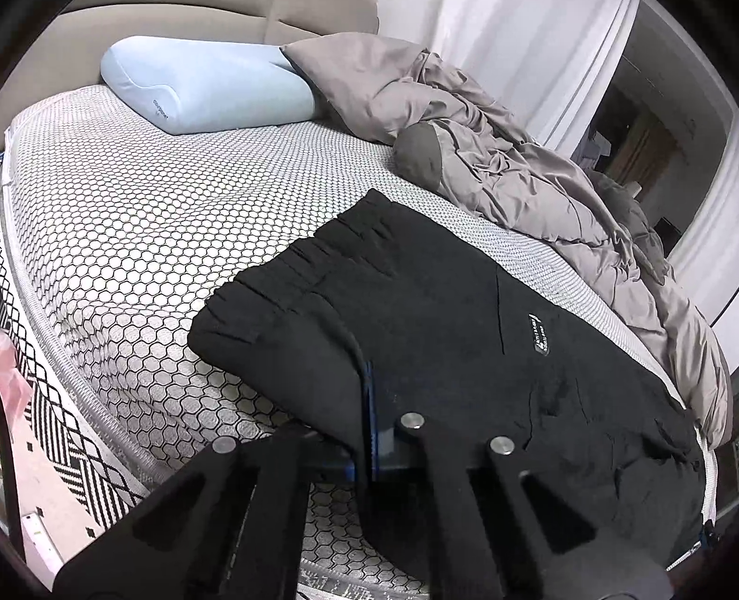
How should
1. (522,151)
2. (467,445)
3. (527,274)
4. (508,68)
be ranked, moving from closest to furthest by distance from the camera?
1. (467,445)
2. (527,274)
3. (522,151)
4. (508,68)

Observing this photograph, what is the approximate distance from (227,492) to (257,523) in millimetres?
15

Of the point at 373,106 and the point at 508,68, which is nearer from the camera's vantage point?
the point at 373,106

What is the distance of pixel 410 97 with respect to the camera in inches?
24.35

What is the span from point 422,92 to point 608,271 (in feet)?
2.382

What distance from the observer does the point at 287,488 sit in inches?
2.22

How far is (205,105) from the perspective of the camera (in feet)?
1.092

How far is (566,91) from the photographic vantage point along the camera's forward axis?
45.36 inches

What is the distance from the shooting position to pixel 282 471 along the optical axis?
0.062 m

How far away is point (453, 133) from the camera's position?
1.911ft

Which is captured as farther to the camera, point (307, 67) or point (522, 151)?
point (522, 151)

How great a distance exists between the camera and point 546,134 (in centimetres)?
145.0

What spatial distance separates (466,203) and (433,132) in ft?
0.578

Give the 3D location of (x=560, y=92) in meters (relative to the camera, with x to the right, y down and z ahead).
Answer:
(1.287, -1.357, 1.193)

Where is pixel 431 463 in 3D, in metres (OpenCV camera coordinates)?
(0.017, 0.044, 0.066)

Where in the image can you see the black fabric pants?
(419,322)

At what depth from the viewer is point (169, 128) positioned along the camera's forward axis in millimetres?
306

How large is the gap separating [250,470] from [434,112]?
82.6 cm
